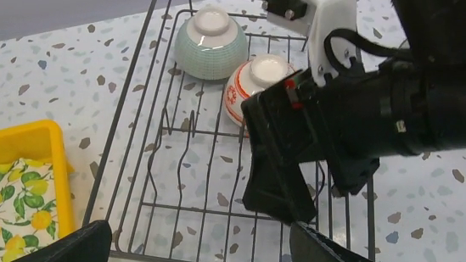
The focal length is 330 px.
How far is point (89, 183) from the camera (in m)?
0.425
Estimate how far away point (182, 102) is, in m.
0.484
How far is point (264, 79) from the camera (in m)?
0.401
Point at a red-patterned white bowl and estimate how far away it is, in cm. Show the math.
Location: (258, 74)
Opposite edges: (225, 110), (279, 56)
Apparent size = sqrt((279 - 225)**2 + (110 - 56)**2) = 76 px
Real size ~ 9.7 cm
Depth = focal length * real size / apparent size = 330 * 9.7 / 76 = 42.1 cm
